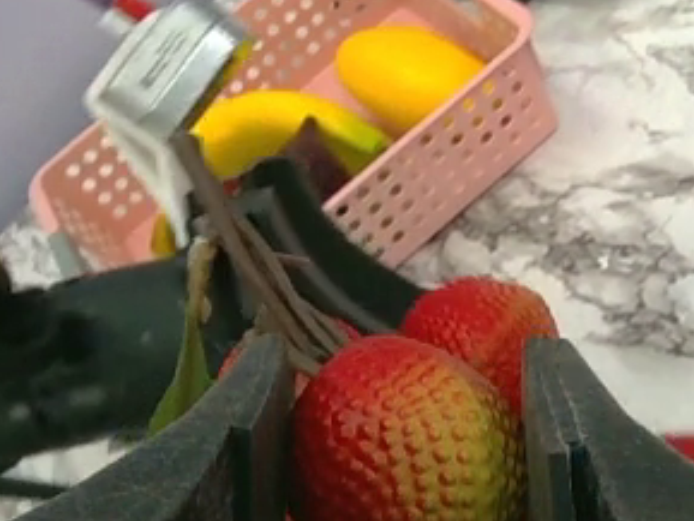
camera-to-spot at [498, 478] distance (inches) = 5.1
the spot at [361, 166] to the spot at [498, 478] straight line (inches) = 16.6
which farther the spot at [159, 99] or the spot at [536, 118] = spot at [536, 118]
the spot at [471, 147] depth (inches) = 20.8
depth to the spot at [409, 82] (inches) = 22.1
